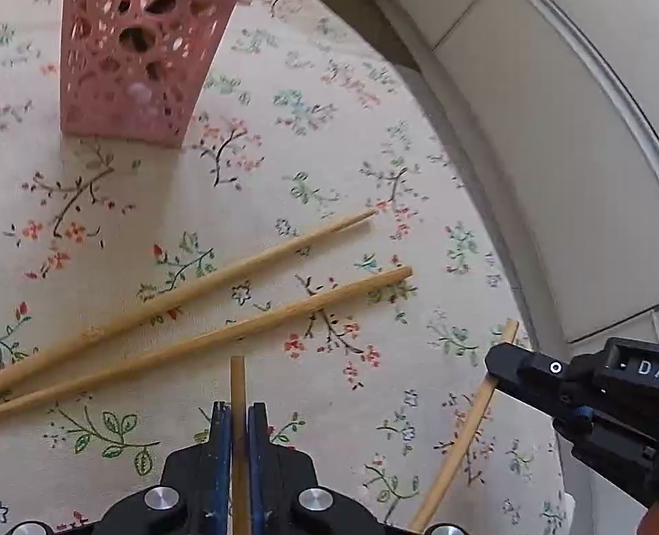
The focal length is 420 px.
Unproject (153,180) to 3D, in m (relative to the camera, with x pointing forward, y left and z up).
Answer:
(0.195, 0.086, 0.045)

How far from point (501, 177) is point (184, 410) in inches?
33.73

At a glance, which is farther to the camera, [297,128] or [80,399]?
[297,128]

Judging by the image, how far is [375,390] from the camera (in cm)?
20.6

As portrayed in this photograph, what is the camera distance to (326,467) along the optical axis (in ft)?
0.572

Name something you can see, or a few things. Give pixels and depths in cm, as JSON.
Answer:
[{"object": "pink perforated utensil holder", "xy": [139, 69], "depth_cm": 17.0}]

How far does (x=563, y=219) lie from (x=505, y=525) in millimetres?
639

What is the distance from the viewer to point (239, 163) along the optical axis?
0.227 meters

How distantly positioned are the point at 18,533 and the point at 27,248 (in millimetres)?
136

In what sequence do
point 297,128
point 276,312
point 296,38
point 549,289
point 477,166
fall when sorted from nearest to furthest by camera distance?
point 276,312
point 297,128
point 296,38
point 549,289
point 477,166

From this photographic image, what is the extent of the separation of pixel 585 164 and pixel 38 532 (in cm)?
83.5

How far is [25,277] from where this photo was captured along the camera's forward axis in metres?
0.142

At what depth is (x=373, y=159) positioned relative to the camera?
0.951 feet

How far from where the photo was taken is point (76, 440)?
0.416ft

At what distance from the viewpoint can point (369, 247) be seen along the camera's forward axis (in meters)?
0.247

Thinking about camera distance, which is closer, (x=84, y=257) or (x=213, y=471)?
(x=213, y=471)

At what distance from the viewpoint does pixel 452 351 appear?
0.247m

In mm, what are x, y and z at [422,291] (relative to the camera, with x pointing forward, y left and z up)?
(255, -57, -13)
